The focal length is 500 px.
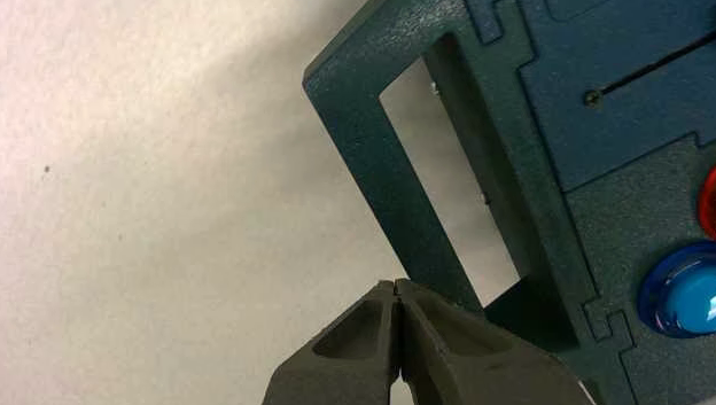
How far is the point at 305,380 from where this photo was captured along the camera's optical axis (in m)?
0.080

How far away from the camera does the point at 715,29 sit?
0.387ft

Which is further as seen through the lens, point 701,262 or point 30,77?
point 30,77

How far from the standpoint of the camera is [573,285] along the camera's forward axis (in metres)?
0.145

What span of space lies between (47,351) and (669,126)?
284 millimetres

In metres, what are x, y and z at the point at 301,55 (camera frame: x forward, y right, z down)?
(0.205, -0.023, -0.060)

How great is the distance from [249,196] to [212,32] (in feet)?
0.234

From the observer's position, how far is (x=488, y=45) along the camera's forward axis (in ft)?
0.380

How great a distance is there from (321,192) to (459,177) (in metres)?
0.064

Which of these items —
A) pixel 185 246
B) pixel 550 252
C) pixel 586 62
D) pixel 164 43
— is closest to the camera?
pixel 586 62

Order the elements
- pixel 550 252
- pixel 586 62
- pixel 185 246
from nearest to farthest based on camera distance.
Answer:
pixel 586 62
pixel 550 252
pixel 185 246

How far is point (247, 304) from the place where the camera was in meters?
0.249

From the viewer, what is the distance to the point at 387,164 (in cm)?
12.9

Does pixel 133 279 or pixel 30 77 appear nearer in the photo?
pixel 30 77

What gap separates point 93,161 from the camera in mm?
215

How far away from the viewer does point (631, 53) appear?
119 millimetres

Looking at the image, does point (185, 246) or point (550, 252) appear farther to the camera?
point (185, 246)

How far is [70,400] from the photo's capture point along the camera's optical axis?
0.862ft

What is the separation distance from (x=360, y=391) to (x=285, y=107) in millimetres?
157

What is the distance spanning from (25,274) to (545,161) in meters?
0.234

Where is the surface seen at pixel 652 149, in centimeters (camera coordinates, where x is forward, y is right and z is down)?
(12.9, 7.7, -1.4)

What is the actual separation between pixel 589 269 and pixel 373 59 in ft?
0.285

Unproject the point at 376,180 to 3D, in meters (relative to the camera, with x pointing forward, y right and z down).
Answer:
(0.131, 0.005, -0.006)
